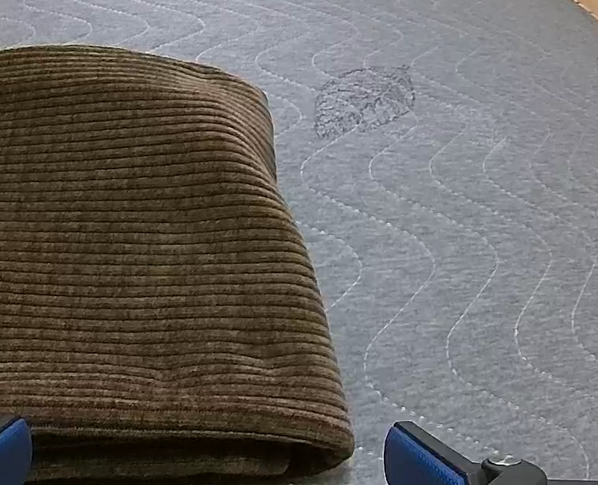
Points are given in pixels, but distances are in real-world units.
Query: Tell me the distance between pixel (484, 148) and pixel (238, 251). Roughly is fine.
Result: 0.30m
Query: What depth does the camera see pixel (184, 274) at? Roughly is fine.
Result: 0.25m
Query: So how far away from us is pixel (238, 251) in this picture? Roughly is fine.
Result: 0.25m
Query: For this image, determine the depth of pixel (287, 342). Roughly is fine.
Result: 0.24m
